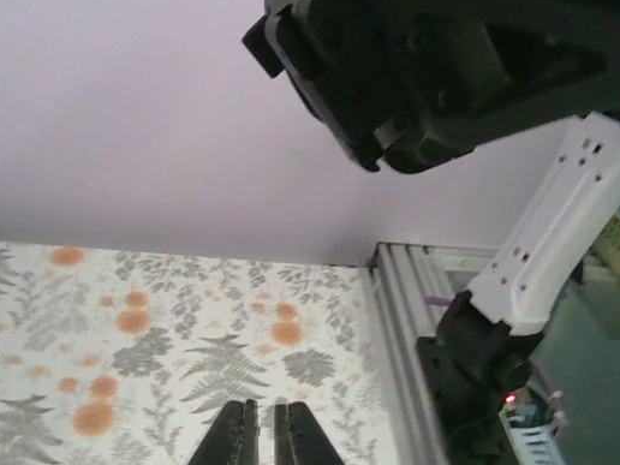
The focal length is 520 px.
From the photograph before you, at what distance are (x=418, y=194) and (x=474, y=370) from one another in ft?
1.17

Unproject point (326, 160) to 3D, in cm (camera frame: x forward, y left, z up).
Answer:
(76.9, -2.1, 10.5)

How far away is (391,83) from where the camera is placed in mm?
164

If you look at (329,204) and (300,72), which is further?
(329,204)

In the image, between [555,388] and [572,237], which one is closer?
[572,237]

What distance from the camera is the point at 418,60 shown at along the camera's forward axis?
15.4 cm

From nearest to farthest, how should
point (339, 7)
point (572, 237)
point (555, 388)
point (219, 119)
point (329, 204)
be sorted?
point (339, 7), point (572, 237), point (555, 388), point (219, 119), point (329, 204)

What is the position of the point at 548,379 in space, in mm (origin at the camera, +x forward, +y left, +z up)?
(645, -282, -175)

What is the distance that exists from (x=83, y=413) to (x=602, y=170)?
0.53 meters

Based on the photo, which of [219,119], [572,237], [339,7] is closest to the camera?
[339,7]

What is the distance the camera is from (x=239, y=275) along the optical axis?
29.20 inches

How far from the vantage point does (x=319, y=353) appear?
0.64m

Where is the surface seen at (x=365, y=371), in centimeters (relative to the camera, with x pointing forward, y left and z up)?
(62.8, -6.5, -16.7)

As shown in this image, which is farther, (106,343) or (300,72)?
(106,343)

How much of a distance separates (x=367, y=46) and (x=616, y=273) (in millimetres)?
846

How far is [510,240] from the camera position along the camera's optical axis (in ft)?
1.64

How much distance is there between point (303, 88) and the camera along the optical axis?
0.17 metres

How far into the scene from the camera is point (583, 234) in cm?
45.7

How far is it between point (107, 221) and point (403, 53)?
28.62 inches

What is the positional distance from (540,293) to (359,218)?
379mm

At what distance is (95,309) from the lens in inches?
25.38

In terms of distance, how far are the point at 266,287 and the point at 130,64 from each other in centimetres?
35.2

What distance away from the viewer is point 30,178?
0.74 m
